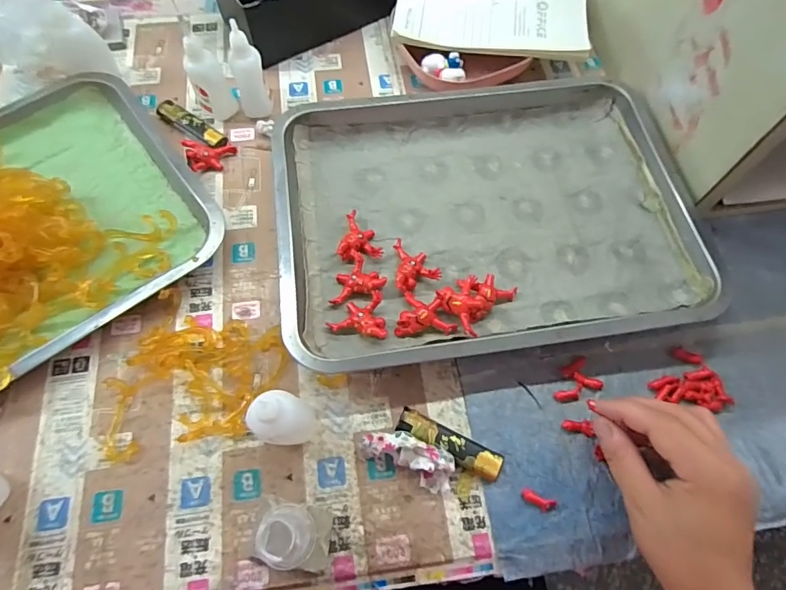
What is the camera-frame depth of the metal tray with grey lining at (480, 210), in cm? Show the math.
Edges: (278, 305), (722, 265)
Real span across the view ≈ 38.0 cm
Apparent span = √((722 − 278)² + (305 − 265)²) = 446 px
Focal length ≈ 470 px
Distance = focal length × real span ÷ apparent span = 470 × 38.0 ÷ 446 = 40.0 cm
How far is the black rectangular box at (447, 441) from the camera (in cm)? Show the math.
Edges: (399, 418), (501, 471)
Real span across the view ≈ 8.3 cm
Apparent span = √((501 − 399)² + (471 − 418)²) = 115 px
Distance = focal length × real span ÷ apparent span = 470 × 8.3 ÷ 115 = 33.9 cm
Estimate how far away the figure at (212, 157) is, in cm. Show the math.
Edges: (181, 145), (237, 150)
Real span across the view ≈ 5.3 cm
Apparent span = √((237 − 181)² + (150 − 145)²) = 56 px
Distance = focal length × real span ÷ apparent span = 470 × 5.3 ÷ 56 = 44.5 cm
